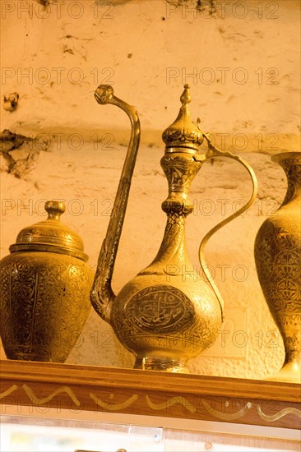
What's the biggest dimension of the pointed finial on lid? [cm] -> 8
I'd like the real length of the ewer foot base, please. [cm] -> 6
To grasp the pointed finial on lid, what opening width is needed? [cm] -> 4
